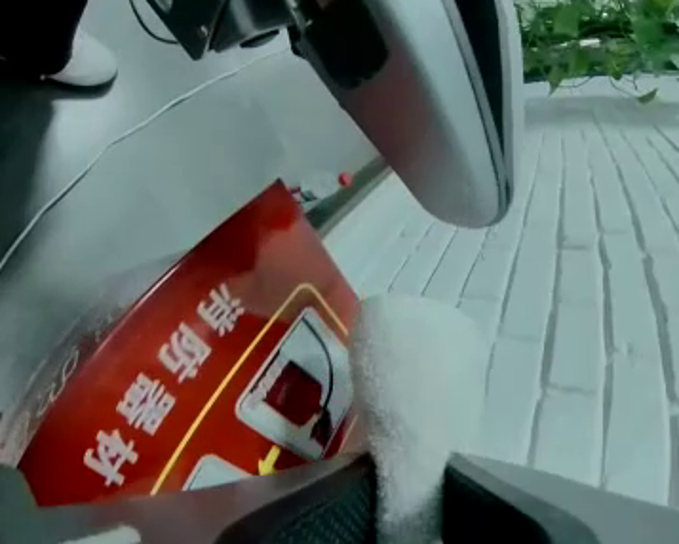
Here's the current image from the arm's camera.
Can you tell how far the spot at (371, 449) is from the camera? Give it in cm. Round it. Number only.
9
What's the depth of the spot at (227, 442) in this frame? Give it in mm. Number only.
107
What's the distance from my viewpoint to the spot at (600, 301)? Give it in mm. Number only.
244
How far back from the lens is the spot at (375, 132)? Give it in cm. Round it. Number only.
8
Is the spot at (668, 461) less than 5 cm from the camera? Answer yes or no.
no
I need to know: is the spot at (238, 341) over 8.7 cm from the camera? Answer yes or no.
yes
